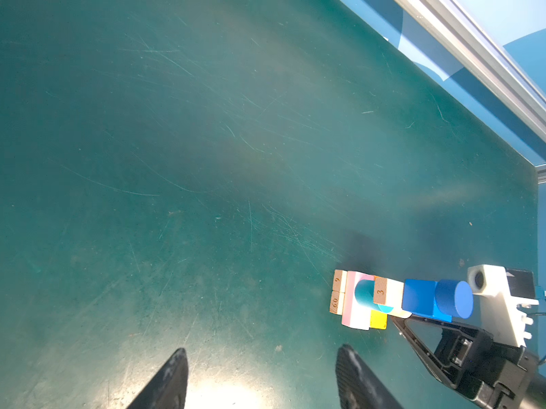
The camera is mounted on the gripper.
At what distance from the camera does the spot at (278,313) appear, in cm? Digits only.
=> 25.0
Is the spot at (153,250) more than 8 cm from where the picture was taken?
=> yes
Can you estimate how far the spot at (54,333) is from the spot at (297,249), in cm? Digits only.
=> 23.2
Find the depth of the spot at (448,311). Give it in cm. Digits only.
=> 20.2
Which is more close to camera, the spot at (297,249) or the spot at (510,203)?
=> spot at (297,249)
